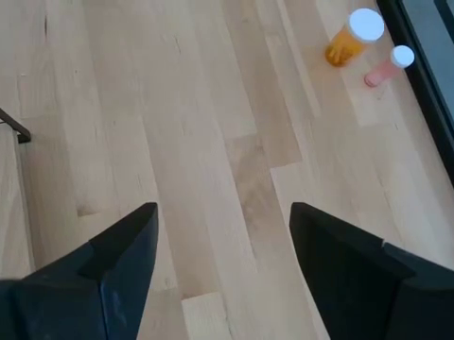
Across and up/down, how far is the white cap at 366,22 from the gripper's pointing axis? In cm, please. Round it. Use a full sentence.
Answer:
To center the white cap at 366,22 on the tool axis, the gripper moves 20cm to the right and 9cm up.
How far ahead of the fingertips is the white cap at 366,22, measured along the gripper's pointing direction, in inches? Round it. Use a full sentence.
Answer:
The along-axis distance from the fingertips to the white cap at 366,22 works out to 12in.
